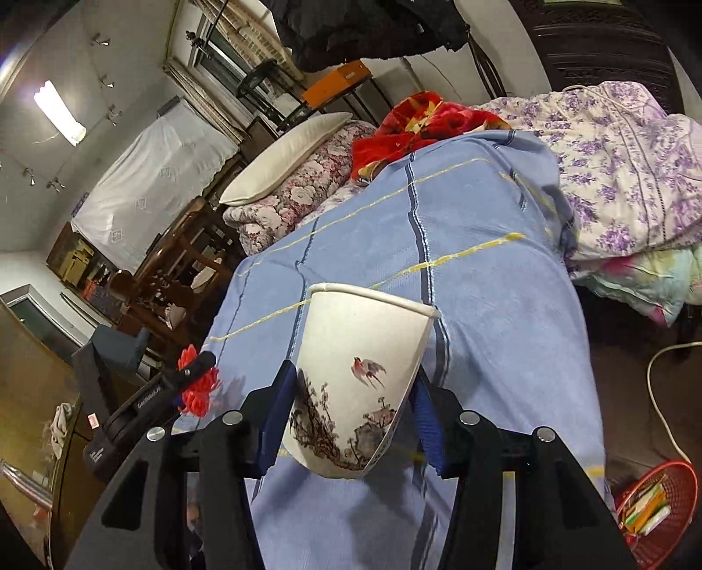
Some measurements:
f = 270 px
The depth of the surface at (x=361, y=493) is 125 mm.
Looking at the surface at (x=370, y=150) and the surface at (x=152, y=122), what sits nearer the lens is the surface at (x=370, y=150).
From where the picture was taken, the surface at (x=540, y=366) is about 111 mm away.
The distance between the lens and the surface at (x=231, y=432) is 67 mm.
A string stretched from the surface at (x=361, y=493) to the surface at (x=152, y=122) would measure 3756 mm.
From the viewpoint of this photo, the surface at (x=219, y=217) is 1557 mm away.
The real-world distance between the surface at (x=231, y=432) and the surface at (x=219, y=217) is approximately 1800 mm.
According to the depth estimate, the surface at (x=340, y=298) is 105 mm from the camera.
